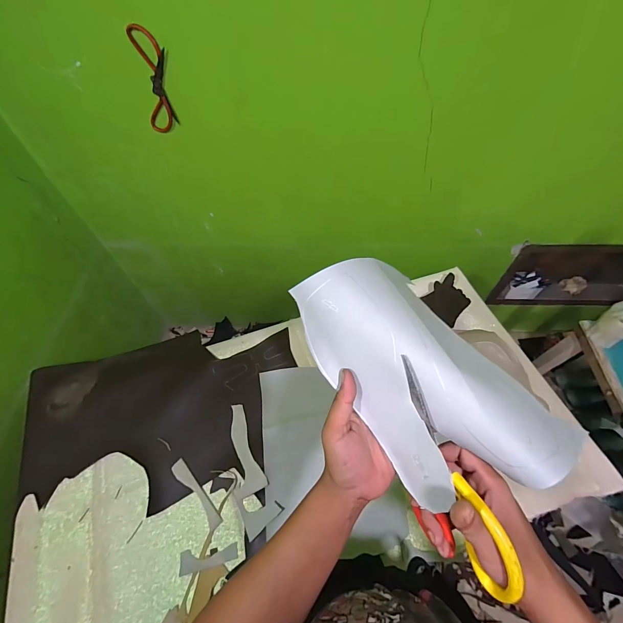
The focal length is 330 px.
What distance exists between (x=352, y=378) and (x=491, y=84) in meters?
0.825

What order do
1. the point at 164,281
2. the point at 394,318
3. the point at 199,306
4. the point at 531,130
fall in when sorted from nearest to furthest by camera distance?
the point at 394,318
the point at 531,130
the point at 164,281
the point at 199,306

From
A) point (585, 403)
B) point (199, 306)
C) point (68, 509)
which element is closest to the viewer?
point (68, 509)

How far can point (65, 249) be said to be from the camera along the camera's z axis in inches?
40.50

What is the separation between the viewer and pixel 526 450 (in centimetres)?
29.5

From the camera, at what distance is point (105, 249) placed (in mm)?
1166

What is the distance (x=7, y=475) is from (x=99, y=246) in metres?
0.726

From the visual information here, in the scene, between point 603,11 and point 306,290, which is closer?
point 306,290

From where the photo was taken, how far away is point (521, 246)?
115.0cm

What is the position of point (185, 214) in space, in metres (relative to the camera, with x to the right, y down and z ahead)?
(-0.417, -0.322, 1.085)

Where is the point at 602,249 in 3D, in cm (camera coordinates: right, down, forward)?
(108.2, -23.1, 121.3)

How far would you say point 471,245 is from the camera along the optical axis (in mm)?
1165

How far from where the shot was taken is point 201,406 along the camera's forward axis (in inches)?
30.91

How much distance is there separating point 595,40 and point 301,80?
620 mm

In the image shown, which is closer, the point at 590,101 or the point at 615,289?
the point at 590,101

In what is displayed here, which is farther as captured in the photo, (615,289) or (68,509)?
(615,289)

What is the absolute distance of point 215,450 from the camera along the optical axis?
28.61 inches

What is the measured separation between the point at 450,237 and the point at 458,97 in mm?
454

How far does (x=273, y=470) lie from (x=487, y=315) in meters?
0.657

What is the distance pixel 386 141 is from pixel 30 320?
112.9 centimetres

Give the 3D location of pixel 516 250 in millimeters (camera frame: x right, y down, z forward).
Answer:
(729, -217, 1161)

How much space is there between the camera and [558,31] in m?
0.669

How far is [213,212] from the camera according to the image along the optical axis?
1.069m
